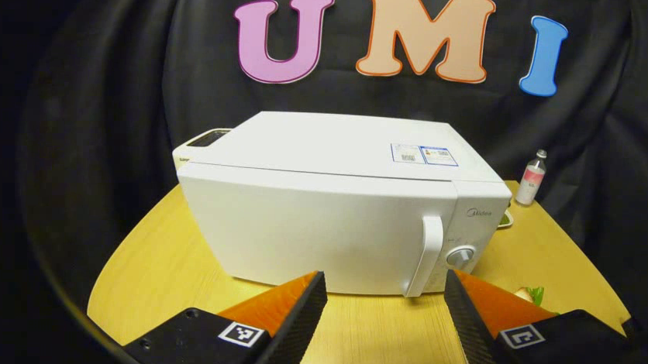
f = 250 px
<question>Which sits further from the lens, the surface at [265, 245] or the small bottle at [530, 177]?</question>
<answer>The small bottle at [530, 177]</answer>
<question>How far are the round knob at [460, 256] and the small bottle at [530, 177] from each other (inches)?</question>
<answer>Approx. 16 in</answer>
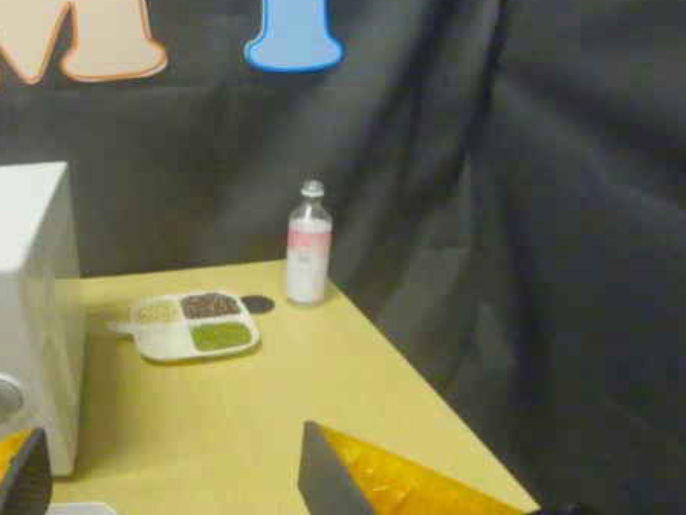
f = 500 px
<question>Which sits further from the lens, the small bottle at [310, 245] or the surface at [402, 115]?</question>
<answer>The surface at [402, 115]</answer>
<question>How far are the small bottle at [310, 245] and the surface at [413, 69] from each other (inches)?</question>
<answer>Approx. 15 in</answer>
